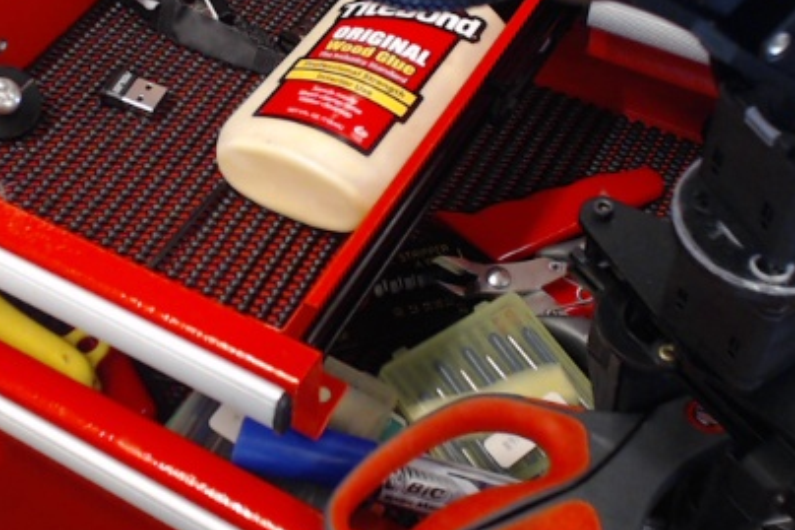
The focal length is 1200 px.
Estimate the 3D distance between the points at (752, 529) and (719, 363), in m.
0.047
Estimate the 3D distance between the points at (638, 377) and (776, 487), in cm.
5.5
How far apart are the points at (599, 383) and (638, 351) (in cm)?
2.4
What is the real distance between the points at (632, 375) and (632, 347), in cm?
1.6
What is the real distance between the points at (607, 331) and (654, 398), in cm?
4.7
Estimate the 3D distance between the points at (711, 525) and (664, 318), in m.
0.063
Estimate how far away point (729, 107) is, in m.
0.229
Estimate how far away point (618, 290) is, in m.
0.309
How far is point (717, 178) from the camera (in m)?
0.243
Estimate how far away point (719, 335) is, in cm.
26.6
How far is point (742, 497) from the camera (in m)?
0.283
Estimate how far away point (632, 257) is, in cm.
29.9
